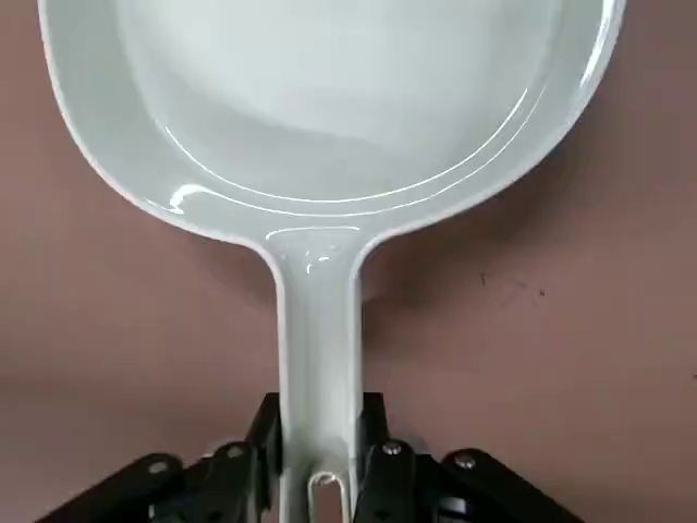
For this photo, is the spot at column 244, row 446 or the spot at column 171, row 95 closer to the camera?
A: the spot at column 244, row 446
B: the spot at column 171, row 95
A
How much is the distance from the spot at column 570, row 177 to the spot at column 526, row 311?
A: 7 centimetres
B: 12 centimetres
A
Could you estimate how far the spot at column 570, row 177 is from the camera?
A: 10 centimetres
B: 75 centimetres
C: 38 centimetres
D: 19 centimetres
D
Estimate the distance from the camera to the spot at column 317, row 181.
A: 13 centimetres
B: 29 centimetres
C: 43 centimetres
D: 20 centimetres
D
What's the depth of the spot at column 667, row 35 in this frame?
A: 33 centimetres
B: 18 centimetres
B
